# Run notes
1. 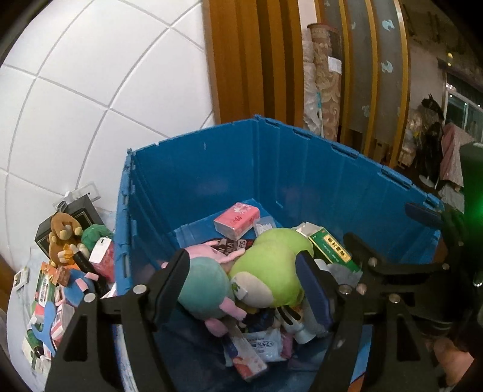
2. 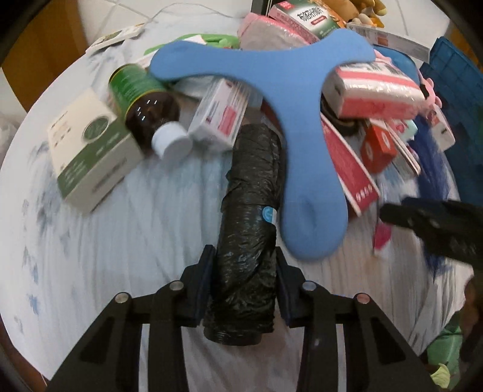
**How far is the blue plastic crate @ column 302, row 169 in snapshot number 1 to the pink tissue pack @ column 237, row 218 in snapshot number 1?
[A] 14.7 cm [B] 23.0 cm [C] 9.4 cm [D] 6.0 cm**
[B]

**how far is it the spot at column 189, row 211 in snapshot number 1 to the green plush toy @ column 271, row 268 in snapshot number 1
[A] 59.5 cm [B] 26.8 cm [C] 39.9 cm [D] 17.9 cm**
[C]

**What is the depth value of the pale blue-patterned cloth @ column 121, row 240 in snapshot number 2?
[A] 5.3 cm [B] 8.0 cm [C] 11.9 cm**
[C]

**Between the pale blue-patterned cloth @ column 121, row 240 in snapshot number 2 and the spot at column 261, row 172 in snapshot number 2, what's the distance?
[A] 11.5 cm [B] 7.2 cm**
[A]

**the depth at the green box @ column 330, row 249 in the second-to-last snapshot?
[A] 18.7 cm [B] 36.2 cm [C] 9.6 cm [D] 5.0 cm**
[B]

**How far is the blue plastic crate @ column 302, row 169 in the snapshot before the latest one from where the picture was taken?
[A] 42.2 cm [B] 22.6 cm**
[A]

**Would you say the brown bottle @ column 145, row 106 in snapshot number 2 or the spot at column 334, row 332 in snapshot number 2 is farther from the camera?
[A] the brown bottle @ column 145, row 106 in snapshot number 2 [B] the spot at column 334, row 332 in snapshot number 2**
[A]

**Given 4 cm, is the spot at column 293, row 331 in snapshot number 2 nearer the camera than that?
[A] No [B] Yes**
[A]

